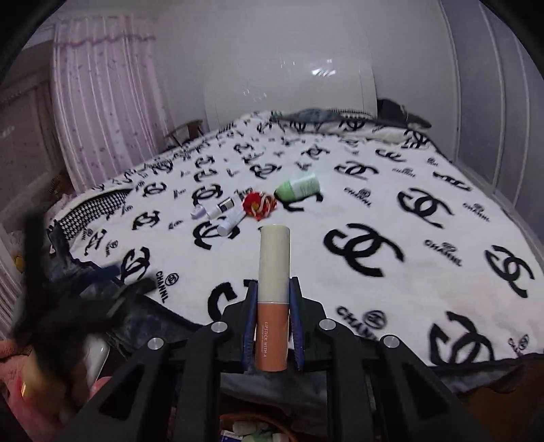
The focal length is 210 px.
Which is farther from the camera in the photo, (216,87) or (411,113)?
(216,87)

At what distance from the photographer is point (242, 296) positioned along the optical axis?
257 mm

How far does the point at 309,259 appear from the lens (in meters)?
0.282

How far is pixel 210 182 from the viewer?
624mm

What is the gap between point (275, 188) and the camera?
0.478 m

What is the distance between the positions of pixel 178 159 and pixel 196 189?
40.2 centimetres

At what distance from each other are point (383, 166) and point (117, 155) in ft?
6.914

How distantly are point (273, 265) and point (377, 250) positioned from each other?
202mm

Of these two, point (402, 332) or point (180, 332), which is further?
point (180, 332)

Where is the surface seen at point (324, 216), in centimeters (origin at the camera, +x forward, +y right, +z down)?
(35.8, 8.8, -3.5)

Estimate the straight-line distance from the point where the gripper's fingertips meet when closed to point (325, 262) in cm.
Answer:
15.5

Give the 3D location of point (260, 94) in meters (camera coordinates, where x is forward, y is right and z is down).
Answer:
(1.751, -0.134, -1.433)

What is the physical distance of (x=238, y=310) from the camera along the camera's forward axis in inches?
3.63

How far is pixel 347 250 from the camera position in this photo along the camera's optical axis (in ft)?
0.905

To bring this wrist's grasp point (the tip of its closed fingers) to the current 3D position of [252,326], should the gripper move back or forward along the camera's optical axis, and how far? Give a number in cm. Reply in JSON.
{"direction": "back", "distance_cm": 4.5}

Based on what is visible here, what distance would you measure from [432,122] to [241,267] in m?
2.493

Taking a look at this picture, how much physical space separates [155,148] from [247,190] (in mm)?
2092

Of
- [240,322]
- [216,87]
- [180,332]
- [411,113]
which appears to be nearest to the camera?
[240,322]

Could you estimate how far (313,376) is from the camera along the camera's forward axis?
17.0cm

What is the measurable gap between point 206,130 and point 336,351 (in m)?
2.615

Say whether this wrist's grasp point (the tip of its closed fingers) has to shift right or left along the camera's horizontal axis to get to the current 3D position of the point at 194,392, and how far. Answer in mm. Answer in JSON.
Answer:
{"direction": "left", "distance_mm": 23}

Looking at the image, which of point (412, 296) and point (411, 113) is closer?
point (412, 296)

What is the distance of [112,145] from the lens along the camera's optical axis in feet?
4.499

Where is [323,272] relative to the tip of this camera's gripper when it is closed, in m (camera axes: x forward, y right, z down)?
(0.128, 0.062, 0.009)

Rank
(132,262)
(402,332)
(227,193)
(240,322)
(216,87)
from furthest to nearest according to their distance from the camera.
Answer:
(216,87) > (227,193) > (132,262) > (402,332) > (240,322)

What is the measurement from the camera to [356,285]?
229 mm

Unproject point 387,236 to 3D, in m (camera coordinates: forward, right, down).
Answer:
(0.280, 0.170, 0.000)
